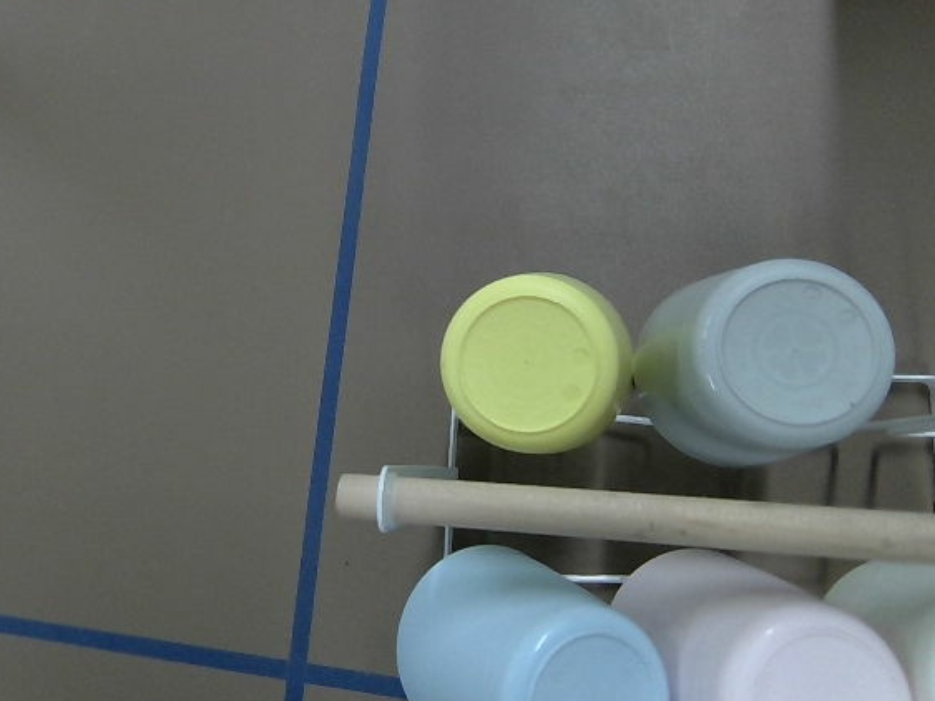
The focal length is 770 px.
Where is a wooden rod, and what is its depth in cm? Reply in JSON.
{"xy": [766, 527], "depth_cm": 20.8}
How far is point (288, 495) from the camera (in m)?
0.416
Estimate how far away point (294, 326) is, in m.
0.434
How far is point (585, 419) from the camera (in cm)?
24.1
